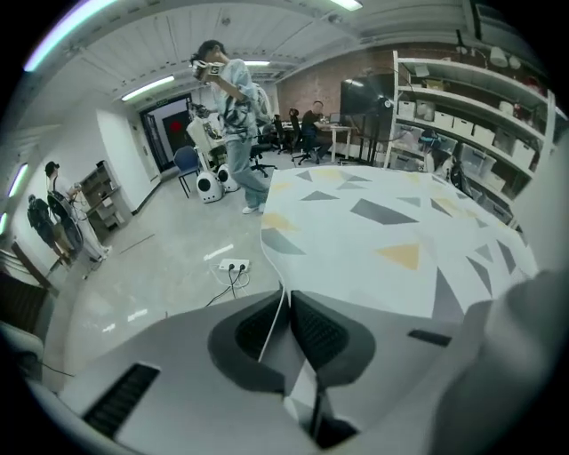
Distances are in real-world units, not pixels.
For the log: distance between point <302, 139> and point <225, 208>? Use a full sentence. The distance separating point <302, 139> and point <225, 208> is roughly 2.01 metres.
Roughly how much farther back than point <243, 148> is point <195, 187>? Use a full sentence. The distance from the camera to point <195, 187> exceeds that to point <243, 148> by 1.42 metres.
Point <301, 107> and point <220, 210>: which one is nearer to the camera? Use a full sentence. Between point <301, 107> and point <220, 210>, the one that comes first in depth is point <220, 210>.
